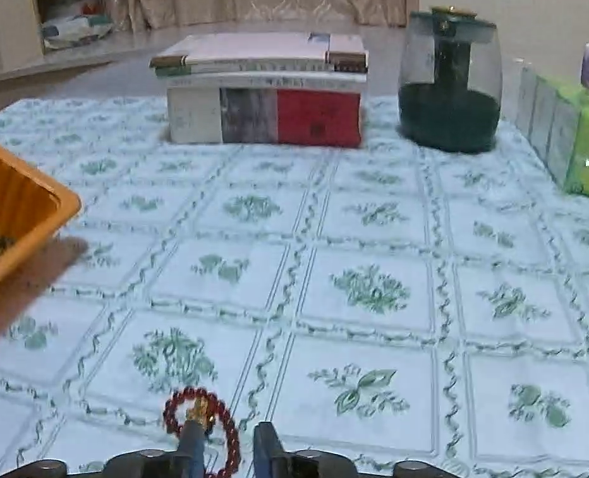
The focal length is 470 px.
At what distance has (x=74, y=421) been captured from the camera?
0.650 feet

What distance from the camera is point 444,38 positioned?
459 millimetres

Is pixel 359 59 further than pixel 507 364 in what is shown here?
Yes

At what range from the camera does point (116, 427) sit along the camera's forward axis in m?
0.20

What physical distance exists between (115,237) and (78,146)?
0.26m

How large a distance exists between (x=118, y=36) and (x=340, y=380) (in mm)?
1989

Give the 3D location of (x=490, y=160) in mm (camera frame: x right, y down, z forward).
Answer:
(212, -91, 479)

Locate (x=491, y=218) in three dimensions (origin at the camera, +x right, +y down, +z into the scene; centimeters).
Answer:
(16.1, -2.2, 36.5)

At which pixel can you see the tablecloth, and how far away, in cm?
[355, 275], 30.3 cm

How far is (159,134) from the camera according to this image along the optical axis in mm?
555

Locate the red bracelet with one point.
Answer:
(210, 439)

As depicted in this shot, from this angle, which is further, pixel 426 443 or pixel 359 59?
pixel 359 59

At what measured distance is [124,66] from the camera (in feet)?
3.07

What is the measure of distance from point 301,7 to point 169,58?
5.265ft

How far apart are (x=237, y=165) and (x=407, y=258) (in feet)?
0.68

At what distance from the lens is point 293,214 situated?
1.207ft

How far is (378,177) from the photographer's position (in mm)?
426

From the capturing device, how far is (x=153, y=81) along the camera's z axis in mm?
800
